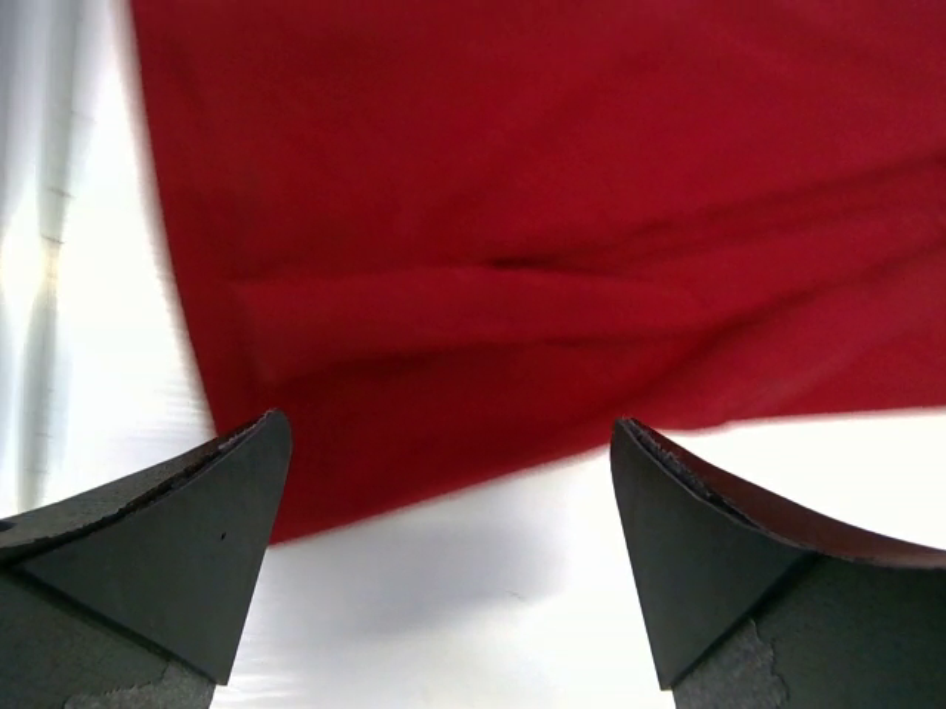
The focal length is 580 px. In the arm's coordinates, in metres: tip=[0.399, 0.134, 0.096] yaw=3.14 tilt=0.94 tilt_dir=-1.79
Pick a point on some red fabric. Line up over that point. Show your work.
Red fabric: pixel (475, 232)
Where the gripper would land: (401, 408)
Gap right in the picture ≈ 0.028 m
Gap up in the picture ≈ 0.069 m
Picture right, in the arm's axes = (cos(yaw), sin(yaw)) = (cos(3.14), sin(3.14)) = (-1.000, 0.002)
Picture up, in the arm's axes = (-sin(yaw), cos(yaw)) = (-0.002, -1.000)
Move = gap right * picture right + gap up * picture up = 0.028 * (-1.000, 0.002) + 0.069 * (-0.002, -1.000) = (-0.028, -0.069) m
New position = tip + move = (0.399, 0.134) + (-0.028, -0.069) = (0.371, 0.065) m
Length of the move = sqrt((-0.028)^2 + (-0.069)^2) = 0.074 m
Lined up before moving (within 0.02 m)? 0.074 >= 0.02, so no
